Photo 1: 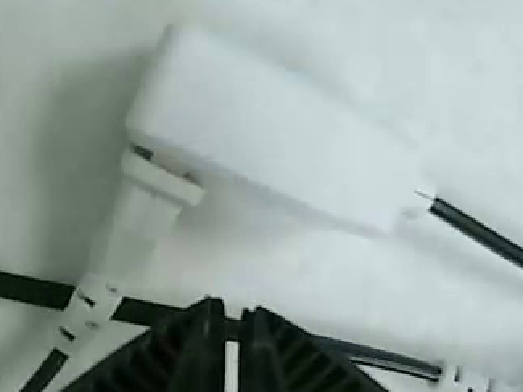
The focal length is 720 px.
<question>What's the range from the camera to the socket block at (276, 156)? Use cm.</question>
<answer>12.3 centimeters</answer>
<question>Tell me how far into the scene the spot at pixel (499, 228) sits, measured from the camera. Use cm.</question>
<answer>15.9 centimeters</answer>
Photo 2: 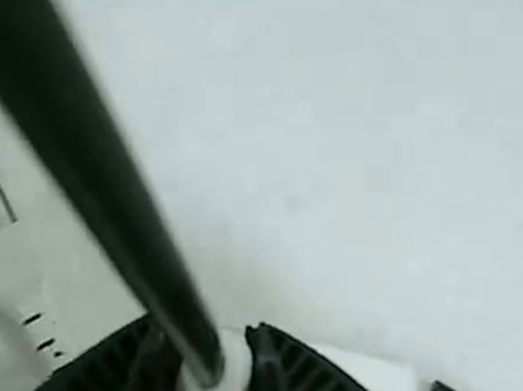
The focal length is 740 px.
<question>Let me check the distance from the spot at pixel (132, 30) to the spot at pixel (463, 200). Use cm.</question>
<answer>11.6 centimeters</answer>
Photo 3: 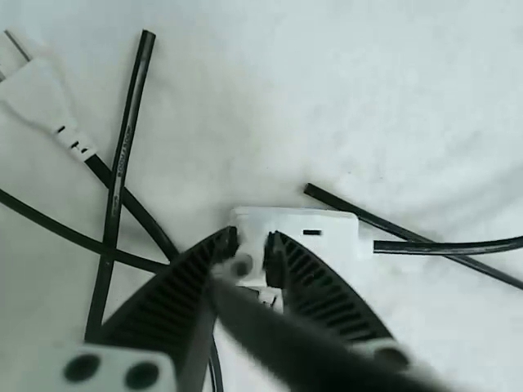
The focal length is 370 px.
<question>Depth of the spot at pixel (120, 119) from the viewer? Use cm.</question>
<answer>14.2 centimeters</answer>
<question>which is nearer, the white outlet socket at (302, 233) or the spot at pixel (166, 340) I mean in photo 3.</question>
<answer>The spot at pixel (166, 340)</answer>
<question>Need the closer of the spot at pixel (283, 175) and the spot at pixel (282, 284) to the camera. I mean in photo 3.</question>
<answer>The spot at pixel (282, 284)</answer>
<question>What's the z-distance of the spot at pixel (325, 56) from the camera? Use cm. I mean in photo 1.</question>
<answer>15.2 centimeters</answer>
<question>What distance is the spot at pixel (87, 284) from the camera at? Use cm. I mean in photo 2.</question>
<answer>19.8 centimeters</answer>
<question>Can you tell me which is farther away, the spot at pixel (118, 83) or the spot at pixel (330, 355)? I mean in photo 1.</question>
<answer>The spot at pixel (118, 83)</answer>
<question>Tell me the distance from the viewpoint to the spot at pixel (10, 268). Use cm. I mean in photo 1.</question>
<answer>13.9 centimeters</answer>
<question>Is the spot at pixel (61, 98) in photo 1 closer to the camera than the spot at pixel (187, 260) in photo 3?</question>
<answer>Nope</answer>
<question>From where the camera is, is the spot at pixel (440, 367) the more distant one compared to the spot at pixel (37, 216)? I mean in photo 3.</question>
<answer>Yep</answer>
